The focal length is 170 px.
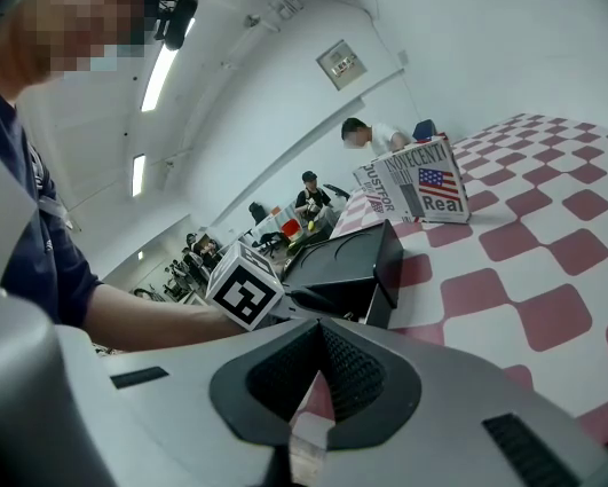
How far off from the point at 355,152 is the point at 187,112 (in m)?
3.164

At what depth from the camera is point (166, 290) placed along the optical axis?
13.810 ft

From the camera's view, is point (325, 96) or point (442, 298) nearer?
point (442, 298)

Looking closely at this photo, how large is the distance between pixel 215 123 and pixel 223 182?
1279 mm

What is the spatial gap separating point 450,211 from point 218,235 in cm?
557.9

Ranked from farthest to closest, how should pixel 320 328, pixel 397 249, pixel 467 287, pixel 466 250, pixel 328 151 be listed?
pixel 328 151
pixel 397 249
pixel 466 250
pixel 467 287
pixel 320 328

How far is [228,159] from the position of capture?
3.196 meters

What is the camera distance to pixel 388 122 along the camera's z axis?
1839mm

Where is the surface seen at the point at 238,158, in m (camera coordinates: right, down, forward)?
(-1.305, -1.643, 3.096)

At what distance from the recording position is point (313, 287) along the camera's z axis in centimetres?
31.3

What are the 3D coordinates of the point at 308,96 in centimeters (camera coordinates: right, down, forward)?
(2.7, -210.9, 202.1)

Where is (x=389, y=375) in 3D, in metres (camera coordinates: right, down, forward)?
(0.029, 0.048, 0.049)

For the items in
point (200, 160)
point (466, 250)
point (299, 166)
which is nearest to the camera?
point (466, 250)

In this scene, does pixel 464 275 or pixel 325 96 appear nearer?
pixel 464 275

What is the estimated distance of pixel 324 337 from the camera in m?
0.098

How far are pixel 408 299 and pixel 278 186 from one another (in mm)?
3276

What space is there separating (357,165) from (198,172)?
3669 millimetres

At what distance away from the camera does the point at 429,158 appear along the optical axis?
0.227 meters

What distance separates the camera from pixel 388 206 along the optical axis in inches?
15.99

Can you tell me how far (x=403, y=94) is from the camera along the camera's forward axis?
1.539 meters

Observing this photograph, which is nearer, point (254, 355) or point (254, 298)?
point (254, 355)

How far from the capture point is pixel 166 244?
14.376 feet

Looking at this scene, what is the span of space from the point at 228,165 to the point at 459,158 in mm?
3803
